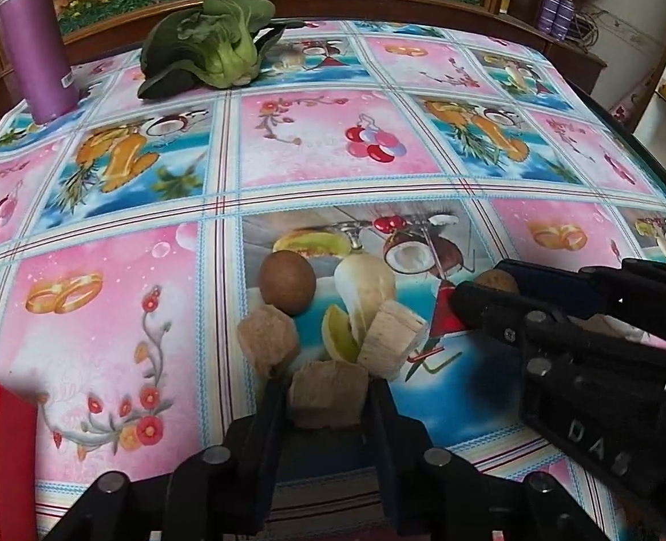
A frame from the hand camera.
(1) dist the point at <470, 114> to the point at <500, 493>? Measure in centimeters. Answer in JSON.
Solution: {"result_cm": 30}
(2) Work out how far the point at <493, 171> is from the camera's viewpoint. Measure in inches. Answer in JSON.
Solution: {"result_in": 9}
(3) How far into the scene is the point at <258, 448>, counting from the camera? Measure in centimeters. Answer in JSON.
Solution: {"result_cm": 8}
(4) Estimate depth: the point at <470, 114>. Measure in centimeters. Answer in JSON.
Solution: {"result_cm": 28}
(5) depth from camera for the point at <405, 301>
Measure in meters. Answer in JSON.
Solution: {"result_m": 0.15}
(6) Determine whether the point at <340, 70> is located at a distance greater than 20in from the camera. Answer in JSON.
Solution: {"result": false}
